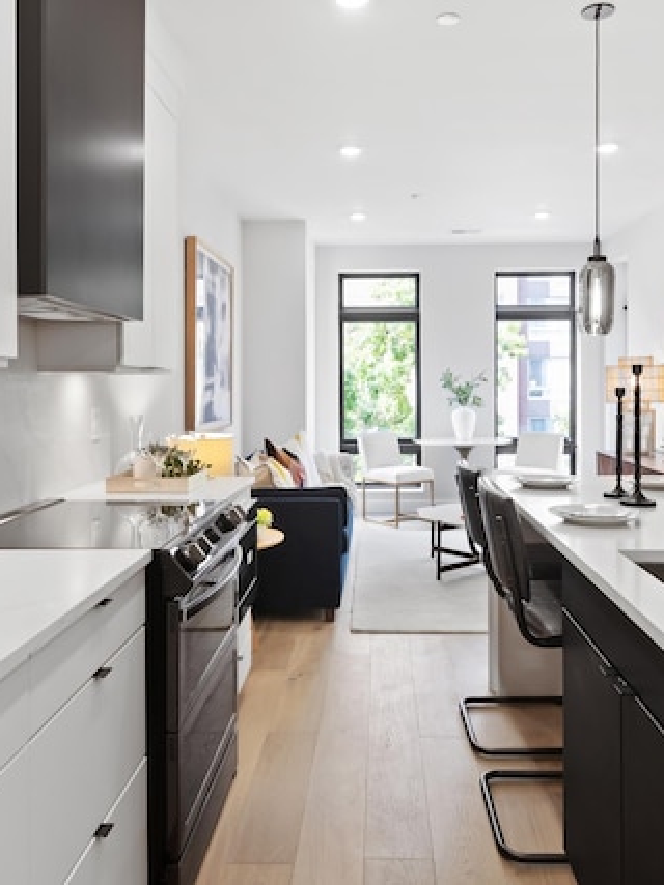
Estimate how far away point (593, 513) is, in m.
2.39
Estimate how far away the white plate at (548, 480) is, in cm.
338.9
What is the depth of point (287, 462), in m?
5.99
